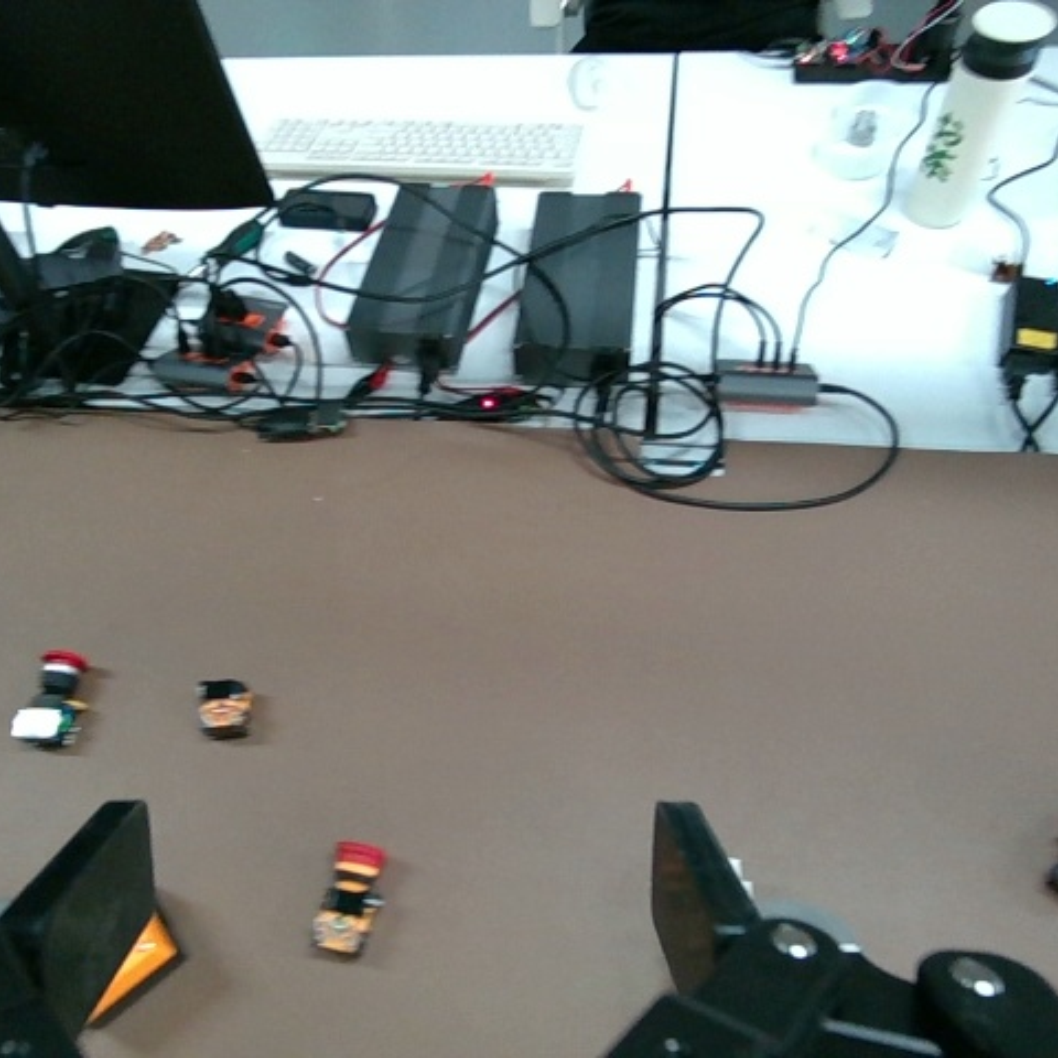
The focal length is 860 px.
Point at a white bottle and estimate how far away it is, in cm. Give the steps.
Position in the image: (999, 56)
Edge pixels: (946, 98), (1005, 125)
Apparent size = √((1005 − 946)² + (125 − 98)²) = 65 px
Actual size ≈ 6.4 cm
Distance from the camera = focal length × actual size ÷ apparent size = 860 × 6.4 ÷ 65 = 84.7 cm
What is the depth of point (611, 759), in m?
0.677
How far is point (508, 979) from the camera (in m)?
0.601
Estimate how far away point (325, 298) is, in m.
0.995
